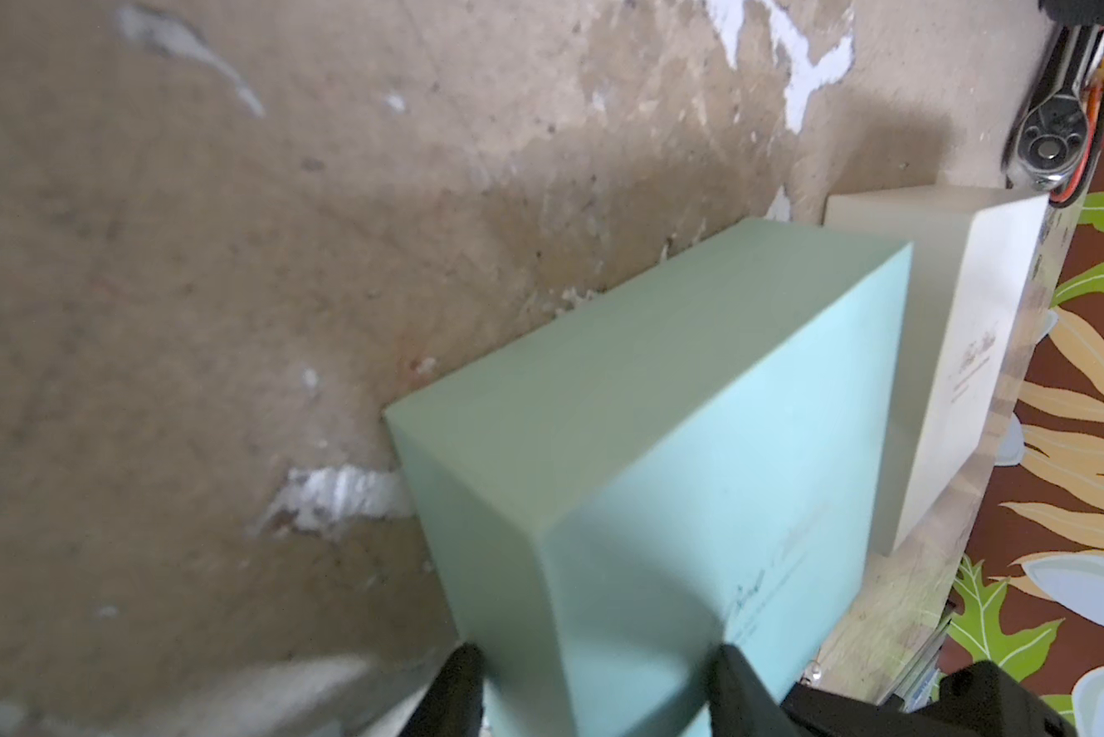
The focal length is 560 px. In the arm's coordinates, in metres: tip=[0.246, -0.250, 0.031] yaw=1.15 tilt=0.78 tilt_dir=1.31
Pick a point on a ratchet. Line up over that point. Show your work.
Ratchet: at (1052, 135)
Spot straight below the gripper: (600, 681)
Offset right in the image ≈ 0.293 m
Offset up in the image ≈ 0.083 m
Image right, in the arm's axes = (cos(yaw), sin(yaw)) = (cos(1.15), sin(1.15)) = (0.408, 0.913)
Image up, in the arm's axes = (-sin(yaw), cos(yaw)) = (-0.913, 0.408)
Move = offset right × image right + offset up × image up = 0.293 × (0.408, 0.913) + 0.083 × (-0.913, 0.408) = (0.044, 0.301) m
Target = tip + move = (0.246, -0.250) + (0.044, 0.301) = (0.290, 0.051) m
Length of the move = √(0.044² + 0.301²) = 0.304 m
Lined up before moving (within 0.02 m)? 0.304 ≥ 0.02, so no
